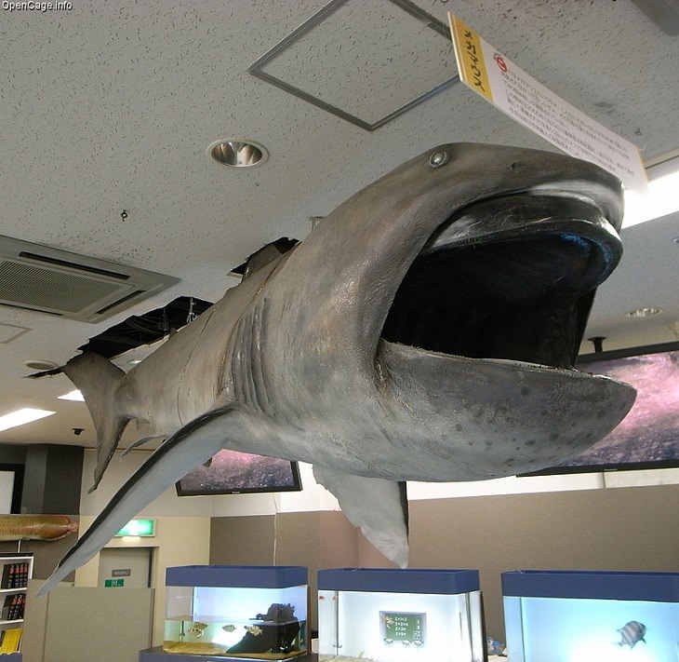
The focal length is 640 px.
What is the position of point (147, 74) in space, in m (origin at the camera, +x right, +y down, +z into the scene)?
(-0.46, -0.61, 1.53)

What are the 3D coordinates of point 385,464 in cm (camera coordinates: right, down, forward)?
(8, 22, 107)

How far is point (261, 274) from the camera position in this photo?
1765mm

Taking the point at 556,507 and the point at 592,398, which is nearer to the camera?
the point at 592,398

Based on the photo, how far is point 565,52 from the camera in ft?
4.85

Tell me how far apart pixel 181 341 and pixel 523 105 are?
1382 millimetres

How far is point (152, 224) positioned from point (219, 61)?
94cm

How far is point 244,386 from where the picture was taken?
1398 millimetres

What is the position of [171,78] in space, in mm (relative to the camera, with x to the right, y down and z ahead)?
(-403, -606, 1542)

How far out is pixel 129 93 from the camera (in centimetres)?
160

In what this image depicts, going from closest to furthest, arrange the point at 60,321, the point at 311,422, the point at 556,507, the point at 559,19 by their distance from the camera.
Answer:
1. the point at 311,422
2. the point at 559,19
3. the point at 60,321
4. the point at 556,507

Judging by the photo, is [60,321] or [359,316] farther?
[60,321]

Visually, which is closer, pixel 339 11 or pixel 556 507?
pixel 339 11

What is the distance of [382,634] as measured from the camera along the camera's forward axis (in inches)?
175

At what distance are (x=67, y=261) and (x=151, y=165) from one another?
84cm

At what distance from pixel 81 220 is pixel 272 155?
0.82 metres

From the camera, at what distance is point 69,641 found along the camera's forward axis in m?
6.19

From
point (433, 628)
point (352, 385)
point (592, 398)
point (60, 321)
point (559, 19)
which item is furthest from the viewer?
point (433, 628)

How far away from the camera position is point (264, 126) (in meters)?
1.75

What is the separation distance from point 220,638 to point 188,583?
50 cm

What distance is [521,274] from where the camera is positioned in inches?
41.4

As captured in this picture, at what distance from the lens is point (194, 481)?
613 centimetres

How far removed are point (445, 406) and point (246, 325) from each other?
692 millimetres
